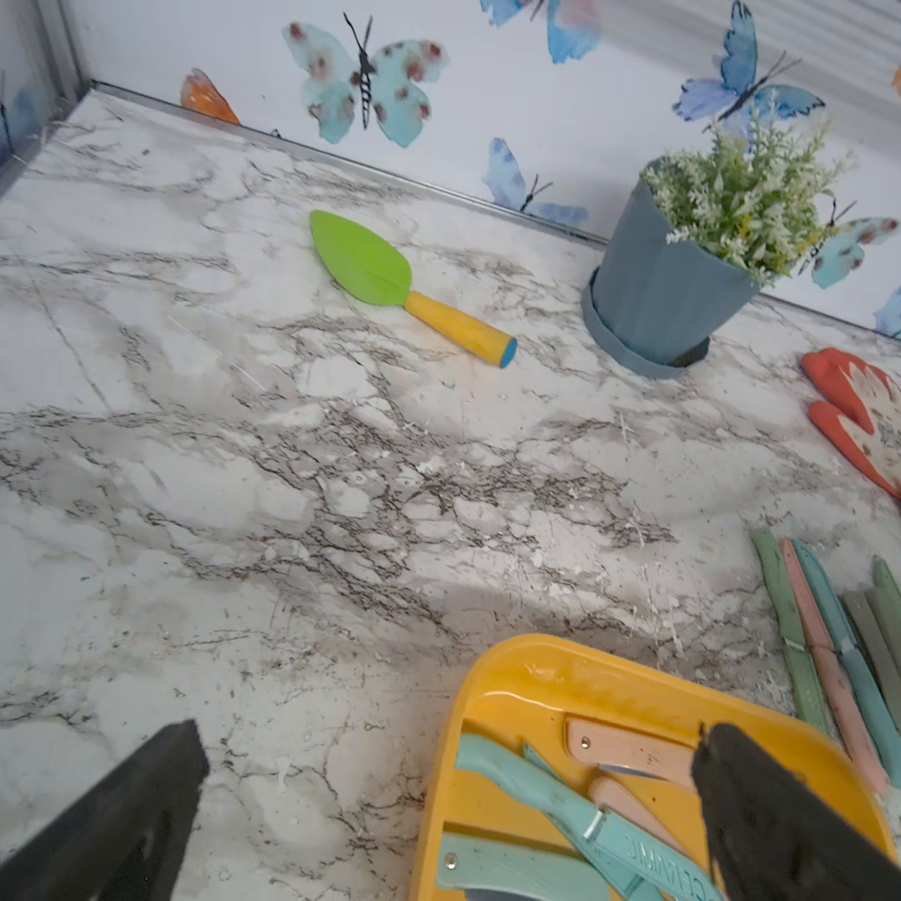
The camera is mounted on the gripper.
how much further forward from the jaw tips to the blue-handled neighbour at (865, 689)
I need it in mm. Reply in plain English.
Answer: Around 194 millimetres to go.
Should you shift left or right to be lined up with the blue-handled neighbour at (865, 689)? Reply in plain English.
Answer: The blue-handled neighbour at (865, 689)? right.
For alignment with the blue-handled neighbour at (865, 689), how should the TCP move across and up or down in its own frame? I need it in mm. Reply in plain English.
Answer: The gripper should go 309 millimetres to the right and 217 millimetres down.
